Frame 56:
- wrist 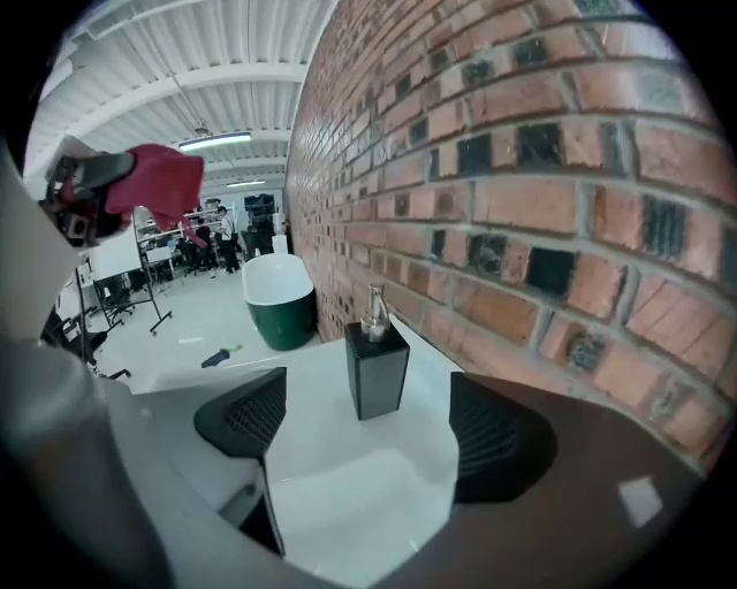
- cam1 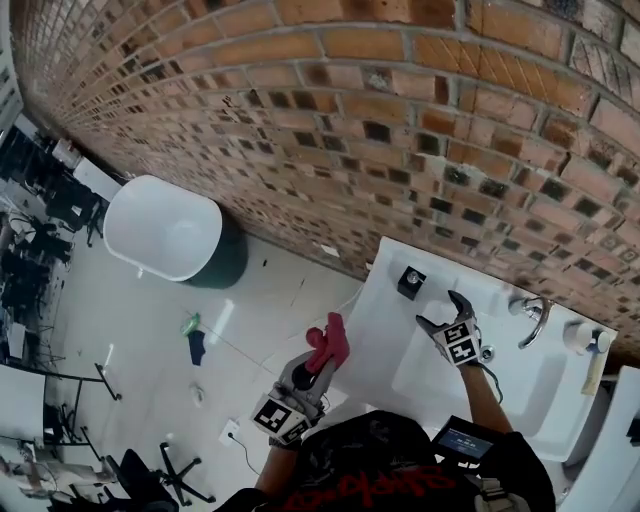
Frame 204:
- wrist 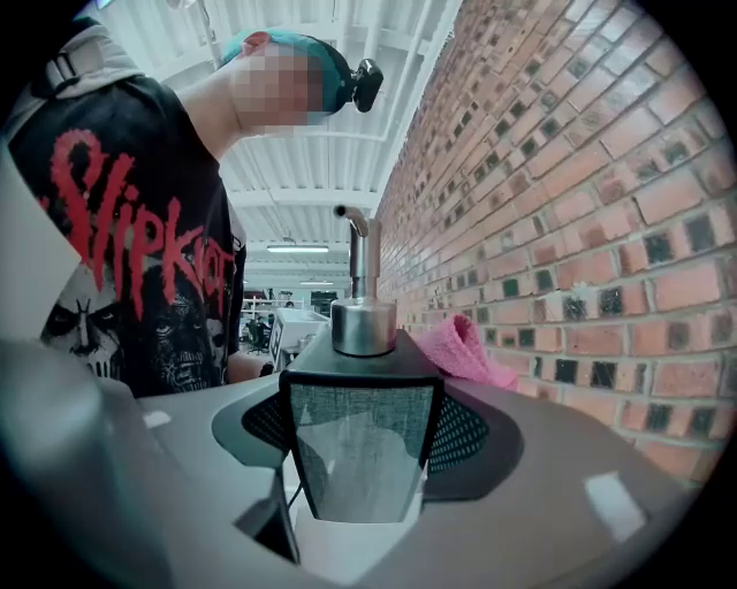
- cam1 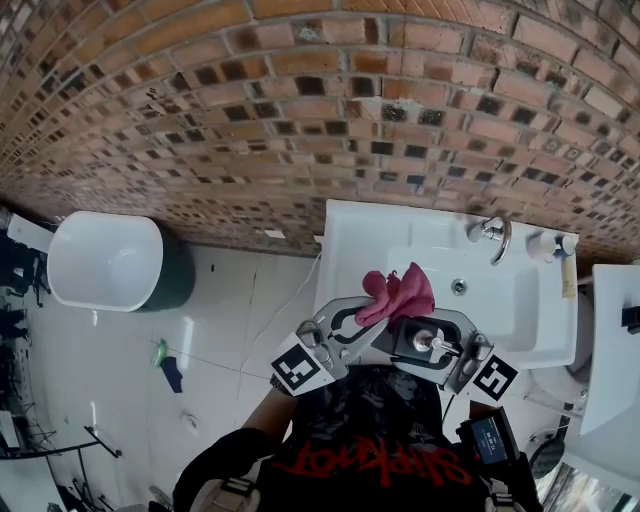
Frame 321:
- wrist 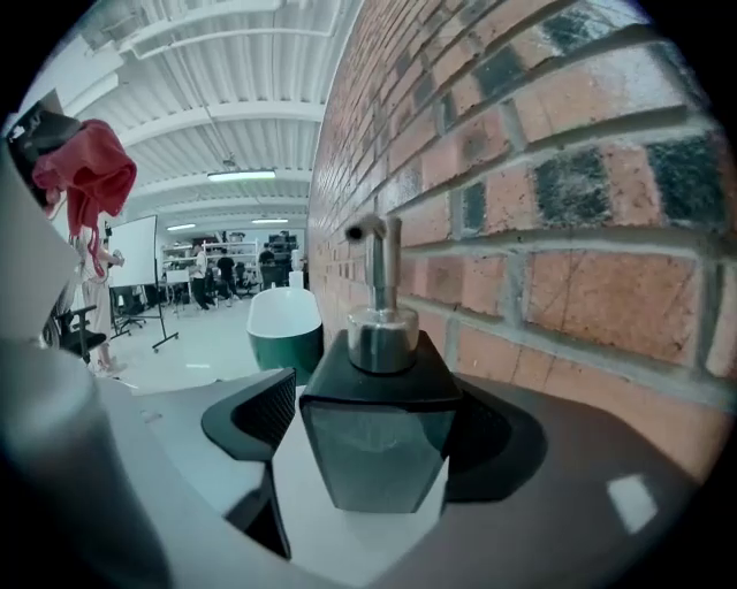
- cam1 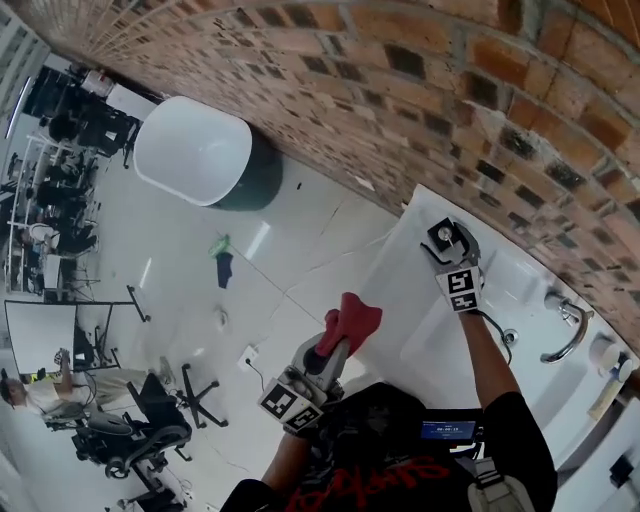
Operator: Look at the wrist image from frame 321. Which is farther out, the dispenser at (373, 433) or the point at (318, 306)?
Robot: The point at (318, 306)
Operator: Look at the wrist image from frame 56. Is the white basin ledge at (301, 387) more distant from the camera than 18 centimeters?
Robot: Yes
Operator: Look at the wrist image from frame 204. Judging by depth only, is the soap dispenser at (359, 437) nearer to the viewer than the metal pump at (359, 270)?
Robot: Yes
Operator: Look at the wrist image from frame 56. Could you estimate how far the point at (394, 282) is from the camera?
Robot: 37 centimeters
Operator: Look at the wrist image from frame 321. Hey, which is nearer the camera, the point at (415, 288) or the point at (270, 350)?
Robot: The point at (415, 288)
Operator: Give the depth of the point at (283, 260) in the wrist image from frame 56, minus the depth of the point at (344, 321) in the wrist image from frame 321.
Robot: 138 centimeters
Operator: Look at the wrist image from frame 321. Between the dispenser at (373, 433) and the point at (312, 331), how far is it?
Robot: 118 centimeters
